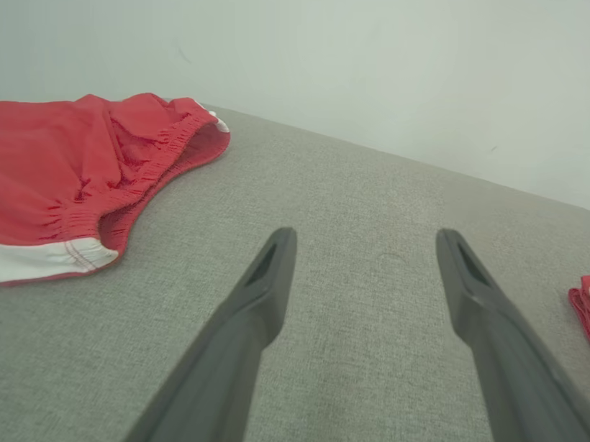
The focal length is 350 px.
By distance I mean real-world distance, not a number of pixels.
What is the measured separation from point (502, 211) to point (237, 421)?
1.245 feet

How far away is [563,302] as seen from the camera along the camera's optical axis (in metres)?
0.244

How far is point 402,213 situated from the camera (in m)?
0.314

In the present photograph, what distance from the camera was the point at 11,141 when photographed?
272 millimetres

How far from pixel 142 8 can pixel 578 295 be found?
0.737 metres

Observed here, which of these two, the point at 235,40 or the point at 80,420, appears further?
the point at 235,40

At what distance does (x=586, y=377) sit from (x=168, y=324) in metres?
0.265

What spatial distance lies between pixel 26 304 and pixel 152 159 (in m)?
0.140

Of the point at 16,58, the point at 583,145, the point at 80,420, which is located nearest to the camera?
the point at 80,420

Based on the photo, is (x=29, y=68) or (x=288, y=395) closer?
(x=288, y=395)

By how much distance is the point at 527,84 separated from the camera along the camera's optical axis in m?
0.530

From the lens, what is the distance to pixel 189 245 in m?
0.254

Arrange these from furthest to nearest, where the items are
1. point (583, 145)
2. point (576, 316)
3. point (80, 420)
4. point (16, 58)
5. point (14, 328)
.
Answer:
point (16, 58), point (583, 145), point (576, 316), point (14, 328), point (80, 420)

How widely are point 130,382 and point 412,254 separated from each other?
0.202 metres

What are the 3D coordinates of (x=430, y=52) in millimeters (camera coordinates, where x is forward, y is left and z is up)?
(544, -222, 279)

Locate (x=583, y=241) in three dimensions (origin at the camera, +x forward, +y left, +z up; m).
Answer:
(0.328, -0.313, -0.022)

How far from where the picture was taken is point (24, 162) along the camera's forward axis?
25.9 cm

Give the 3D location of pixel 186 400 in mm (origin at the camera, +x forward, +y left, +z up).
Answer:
(61, 18, -31)

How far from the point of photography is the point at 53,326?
7.93 inches

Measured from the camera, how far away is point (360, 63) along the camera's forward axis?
1.904 feet

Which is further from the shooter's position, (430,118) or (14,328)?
(430,118)

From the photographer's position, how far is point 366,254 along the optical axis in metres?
0.263

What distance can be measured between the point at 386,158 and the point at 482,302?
38.0 centimetres
